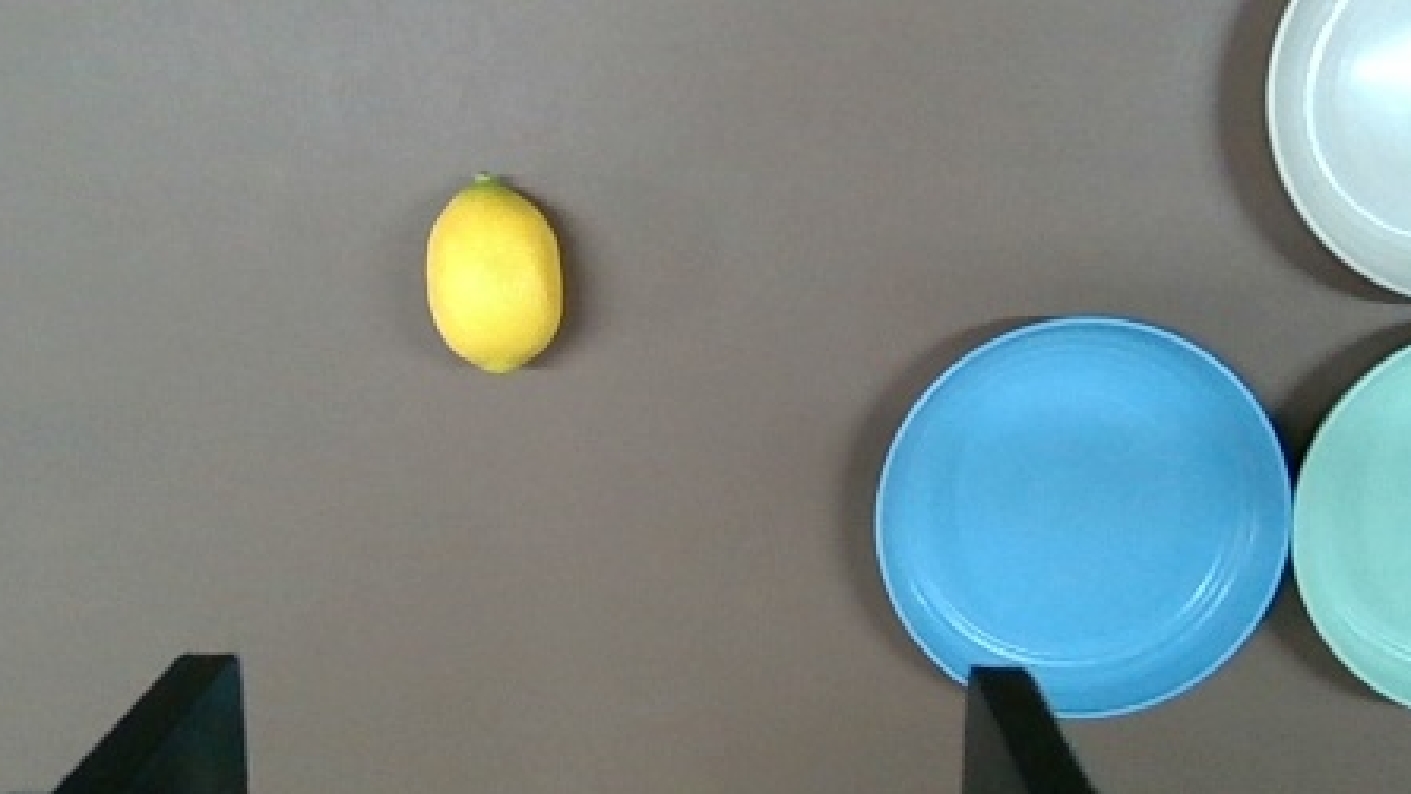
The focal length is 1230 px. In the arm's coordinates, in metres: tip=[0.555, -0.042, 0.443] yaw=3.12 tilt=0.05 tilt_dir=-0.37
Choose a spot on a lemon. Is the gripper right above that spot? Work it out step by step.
Lemon: pixel (495, 257)
Going straight down, the gripper lands at: (707, 325)
Offset right in the image ≈ -0.093 m
Offset up in the image ≈ 0.039 m
Image right, in the arm's axes = (cos(yaw), sin(yaw)) = (cos(3.12), sin(3.12)) = (-1.000, 0.022)
Image up, in the arm's axes = (-sin(yaw), cos(yaw)) = (-0.022, -1.000)
Move = offset right * image right + offset up * image up = -0.093 * (-1.000, 0.022) + 0.039 * (-0.022, -1.000) = (0.092, -0.041) m
New position = tip + move = (0.555, -0.042) + (0.092, -0.041) = (0.647, -0.083) m
Distance to move = sqrt(0.092^2 + (-0.041)^2) = 0.101 m
Lined up (within 0.02 m)? 0.101 >= 0.02, so no
